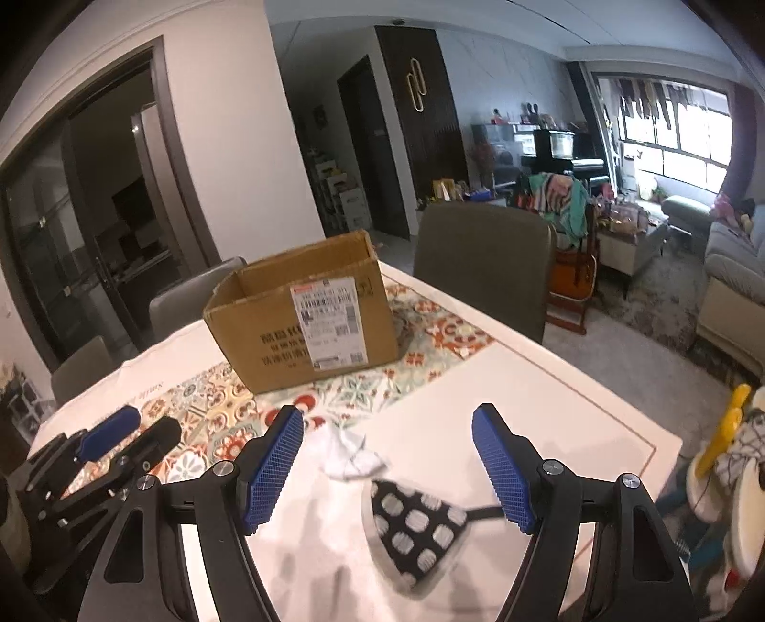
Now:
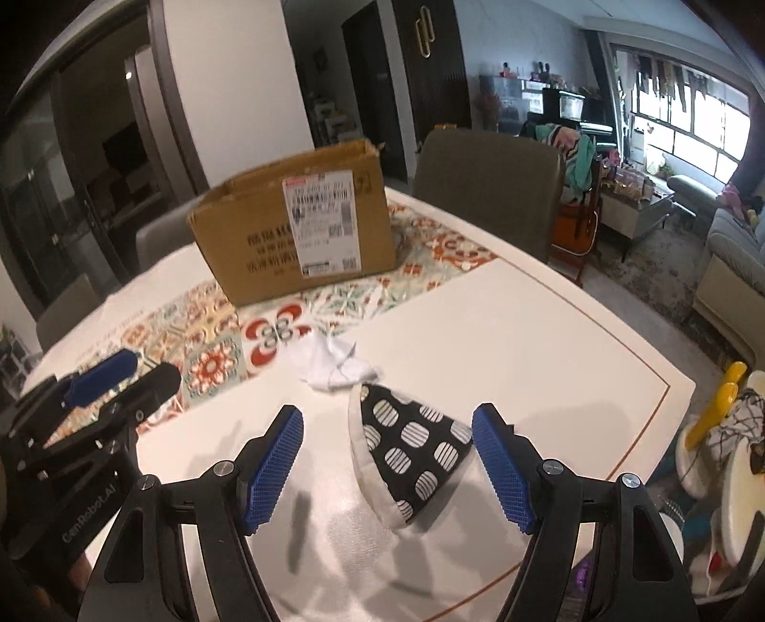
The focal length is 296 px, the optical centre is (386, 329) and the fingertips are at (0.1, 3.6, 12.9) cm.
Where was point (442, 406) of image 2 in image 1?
[440, 493]
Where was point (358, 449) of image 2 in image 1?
[370, 536]
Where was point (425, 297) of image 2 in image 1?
[427, 388]
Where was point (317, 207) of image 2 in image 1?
[324, 310]
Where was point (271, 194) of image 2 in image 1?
[281, 298]
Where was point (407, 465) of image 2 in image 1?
[410, 546]
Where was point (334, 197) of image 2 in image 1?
[339, 301]
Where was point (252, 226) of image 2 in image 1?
[265, 326]
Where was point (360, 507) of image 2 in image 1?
[372, 581]
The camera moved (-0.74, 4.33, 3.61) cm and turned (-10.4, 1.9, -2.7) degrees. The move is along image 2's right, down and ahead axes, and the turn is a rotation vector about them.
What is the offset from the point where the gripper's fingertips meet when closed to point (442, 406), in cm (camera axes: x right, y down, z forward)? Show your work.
Match in image 1: (440, 493)
Lens distortion: too large to triangulate
Estimated depth: about 22.5 cm
Right of the camera: about 4.4 cm
Down from the camera: about 6.0 cm
Offset = (right, down, depth) - fingertips = (4.4, 6.0, 22.5) - (0.1, 3.6, 12.9) = (4.3, 2.4, 9.6) cm
Between the fingers? no
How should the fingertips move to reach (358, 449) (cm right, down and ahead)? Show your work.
Match in image 1: (370, 536)
Lens distortion: too large to triangulate
Estimated depth: about 15.7 cm
Right of the camera: about -1.6 cm
Down from the camera: about 6.7 cm
Offset = (right, down, depth) - fingertips = (-1.6, 6.7, 15.7) - (0.1, 3.6, 12.9) = (-1.7, 3.1, 2.8) cm
Between the fingers? no
